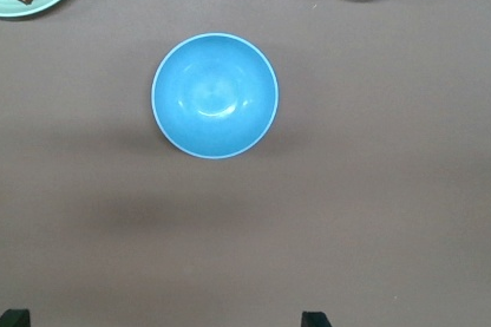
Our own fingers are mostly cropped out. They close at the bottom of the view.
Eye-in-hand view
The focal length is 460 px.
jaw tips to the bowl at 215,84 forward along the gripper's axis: 368 millimetres
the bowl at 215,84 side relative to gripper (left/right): right
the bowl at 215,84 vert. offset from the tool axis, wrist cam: up: 103 millimetres
